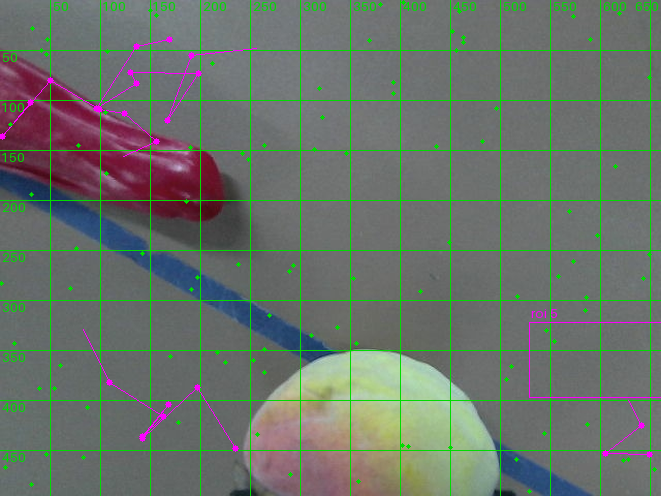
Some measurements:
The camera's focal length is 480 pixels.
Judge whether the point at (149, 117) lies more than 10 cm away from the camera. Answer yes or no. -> Yes
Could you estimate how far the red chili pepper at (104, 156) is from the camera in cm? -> 16
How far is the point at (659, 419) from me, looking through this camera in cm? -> 19
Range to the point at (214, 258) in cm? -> 19
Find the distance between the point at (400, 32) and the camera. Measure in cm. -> 18
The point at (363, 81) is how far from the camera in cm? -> 18
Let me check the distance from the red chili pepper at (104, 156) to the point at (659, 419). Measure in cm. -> 23
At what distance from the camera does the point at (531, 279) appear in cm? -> 18
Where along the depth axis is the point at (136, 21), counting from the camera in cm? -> 18
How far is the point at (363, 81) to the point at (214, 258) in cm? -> 9
